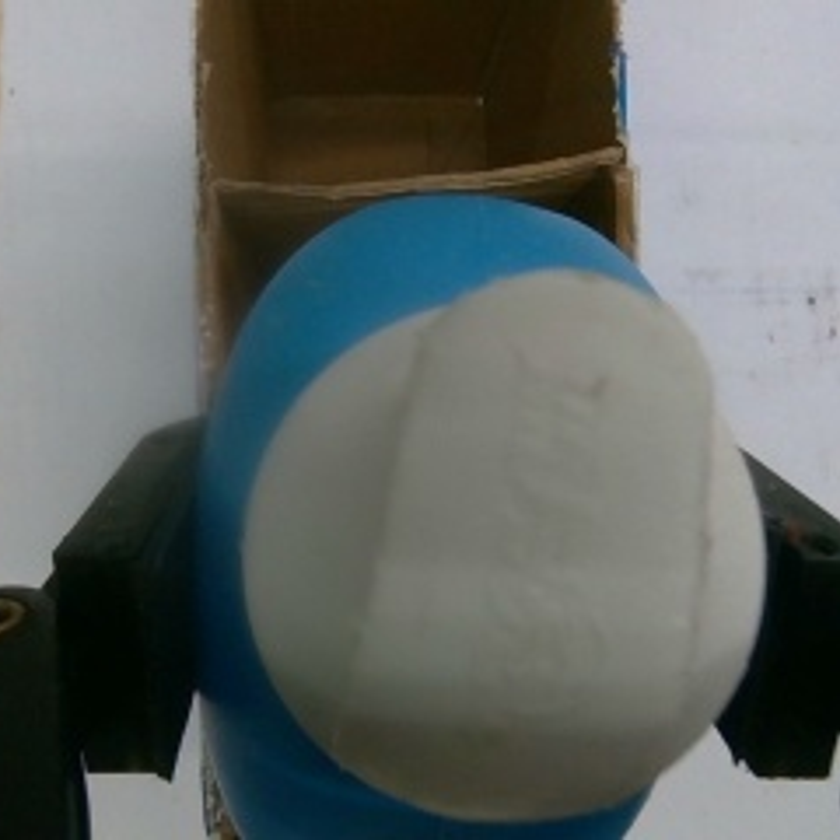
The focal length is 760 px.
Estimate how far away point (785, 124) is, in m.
0.342
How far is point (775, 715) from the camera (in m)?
0.078
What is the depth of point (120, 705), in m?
0.073
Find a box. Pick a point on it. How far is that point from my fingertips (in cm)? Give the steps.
Where the fingertips would meet: at (418, 471), depth ≈ 11.4 cm
Box: at (376, 99), depth ≈ 33.4 cm
Ahead = object depth − fingertip depth = 33.4 − 11.4 = 22.0 cm
Right of the fingertips ≈ 0.0 cm
Down from the fingertips ≈ -14.9 cm
Total distance = √(ahead² + right² + down²) = √(22.0² + 0.0² + (-14.9)²) = 26.6 cm
